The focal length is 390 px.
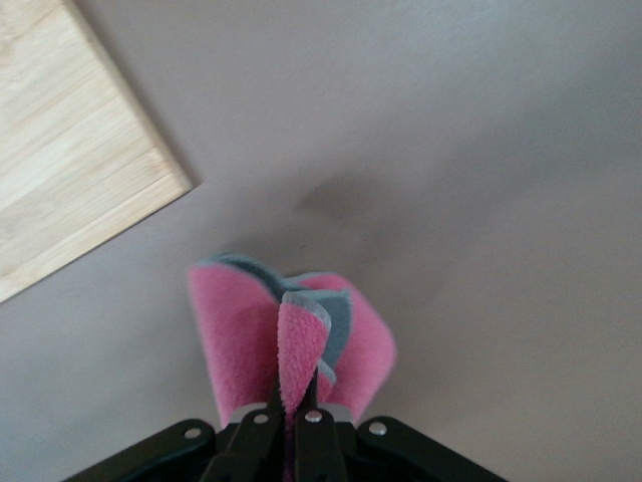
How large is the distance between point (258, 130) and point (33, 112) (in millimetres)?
172

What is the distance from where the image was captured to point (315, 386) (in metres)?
0.142

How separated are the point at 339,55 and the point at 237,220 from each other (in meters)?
0.152

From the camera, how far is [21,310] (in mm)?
370

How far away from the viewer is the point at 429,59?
28.0cm

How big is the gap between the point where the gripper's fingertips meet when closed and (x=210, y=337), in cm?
4.6

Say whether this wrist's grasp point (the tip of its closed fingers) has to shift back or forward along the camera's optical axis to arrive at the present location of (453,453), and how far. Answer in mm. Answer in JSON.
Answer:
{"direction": "back", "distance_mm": 66}

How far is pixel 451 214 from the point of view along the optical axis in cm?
31.3

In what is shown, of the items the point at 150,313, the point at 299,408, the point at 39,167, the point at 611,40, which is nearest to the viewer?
the point at 299,408

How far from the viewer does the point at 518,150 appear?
0.294m

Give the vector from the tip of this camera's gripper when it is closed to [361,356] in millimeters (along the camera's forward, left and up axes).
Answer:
(48, -32, -3)

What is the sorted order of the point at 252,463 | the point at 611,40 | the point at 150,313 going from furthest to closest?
the point at 150,313 → the point at 611,40 → the point at 252,463

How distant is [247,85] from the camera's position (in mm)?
294

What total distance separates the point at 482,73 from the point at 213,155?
0.698 ft

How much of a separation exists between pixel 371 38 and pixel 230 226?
18.3cm

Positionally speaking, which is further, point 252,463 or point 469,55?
point 469,55

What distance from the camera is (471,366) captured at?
35.6 cm

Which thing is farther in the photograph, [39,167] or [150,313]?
[150,313]

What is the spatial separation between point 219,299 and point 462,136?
21.8cm

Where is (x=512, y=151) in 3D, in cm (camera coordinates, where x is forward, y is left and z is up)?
(29.5, -14.4, 7.0)

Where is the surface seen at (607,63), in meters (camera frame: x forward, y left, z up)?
(0.272, -0.201, 0.126)

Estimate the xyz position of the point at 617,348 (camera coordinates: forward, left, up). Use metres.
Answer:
(0.340, -0.260, -0.094)

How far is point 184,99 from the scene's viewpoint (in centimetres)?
30.0

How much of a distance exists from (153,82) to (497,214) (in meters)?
0.289

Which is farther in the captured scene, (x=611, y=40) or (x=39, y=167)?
(x=39, y=167)

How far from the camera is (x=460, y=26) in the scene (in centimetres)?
27.2

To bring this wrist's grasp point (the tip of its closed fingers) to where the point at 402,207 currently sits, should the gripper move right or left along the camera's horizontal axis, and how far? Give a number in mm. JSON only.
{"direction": "right", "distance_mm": 75}
